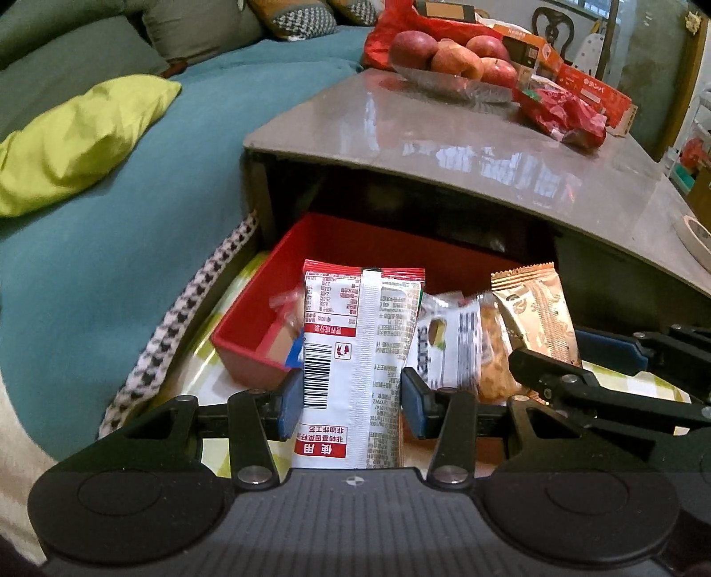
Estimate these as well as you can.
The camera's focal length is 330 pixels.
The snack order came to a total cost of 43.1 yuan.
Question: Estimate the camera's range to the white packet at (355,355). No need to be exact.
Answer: 0.16 m

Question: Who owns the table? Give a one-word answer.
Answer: Unknown

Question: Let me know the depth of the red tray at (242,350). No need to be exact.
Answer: 0.24 m

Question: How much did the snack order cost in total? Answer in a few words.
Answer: 43.1 yuan

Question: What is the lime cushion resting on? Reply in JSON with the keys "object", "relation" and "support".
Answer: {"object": "lime cushion", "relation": "on", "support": "teal sofa"}

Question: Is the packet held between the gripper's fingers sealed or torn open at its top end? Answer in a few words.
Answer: Sealed at the top

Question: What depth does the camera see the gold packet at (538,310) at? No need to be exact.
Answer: 0.16 m

